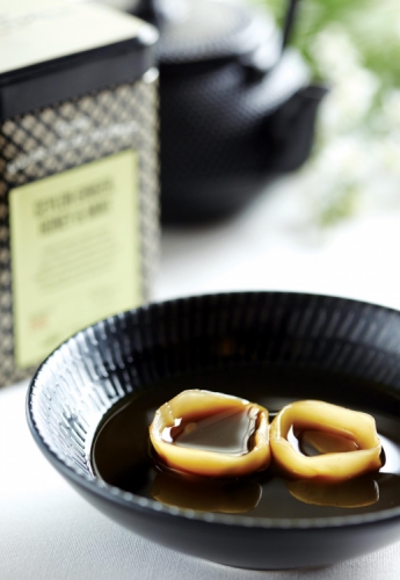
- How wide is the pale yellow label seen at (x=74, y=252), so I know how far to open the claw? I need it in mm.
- 55mm
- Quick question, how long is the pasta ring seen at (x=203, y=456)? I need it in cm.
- 3.8cm
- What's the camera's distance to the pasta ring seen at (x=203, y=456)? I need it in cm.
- 39.6cm
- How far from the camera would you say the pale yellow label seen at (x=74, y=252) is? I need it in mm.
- 509mm
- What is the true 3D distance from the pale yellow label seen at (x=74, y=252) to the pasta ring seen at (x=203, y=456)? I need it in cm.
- 14.1cm
